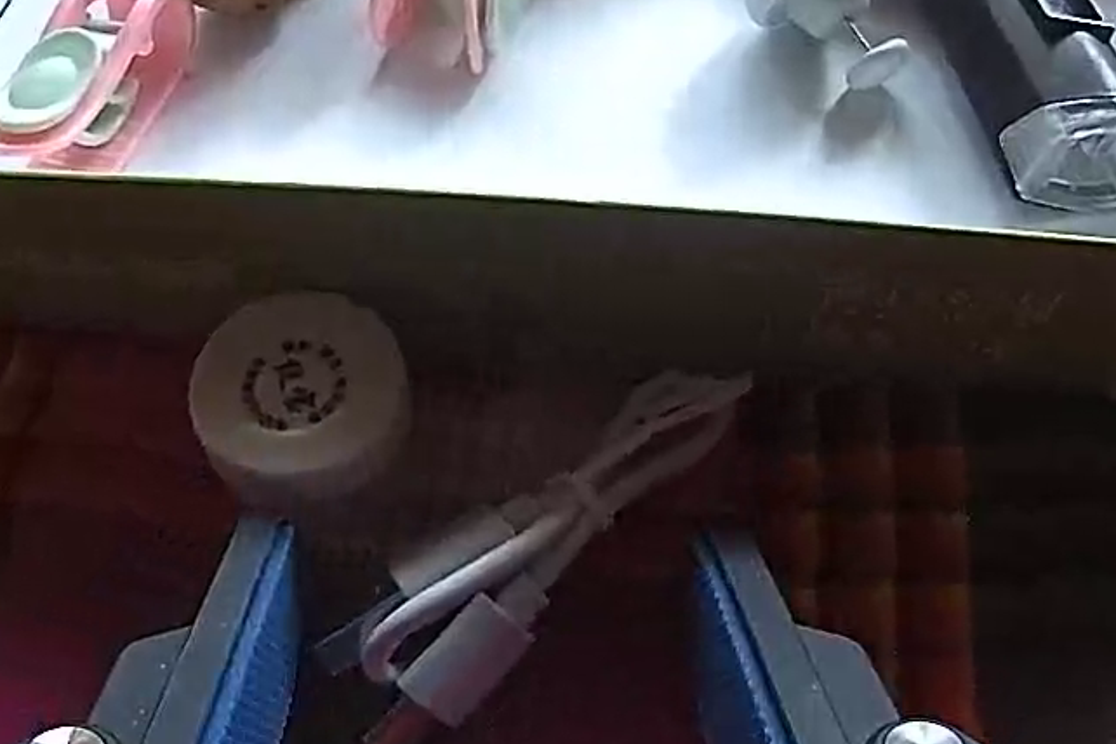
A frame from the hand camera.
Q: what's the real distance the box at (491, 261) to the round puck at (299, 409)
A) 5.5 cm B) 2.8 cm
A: B)
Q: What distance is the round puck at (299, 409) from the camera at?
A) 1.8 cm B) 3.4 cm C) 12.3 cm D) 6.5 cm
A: C)
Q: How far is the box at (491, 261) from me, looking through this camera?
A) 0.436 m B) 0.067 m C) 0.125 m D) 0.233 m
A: C)
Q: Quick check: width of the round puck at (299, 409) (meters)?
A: 0.027 m.
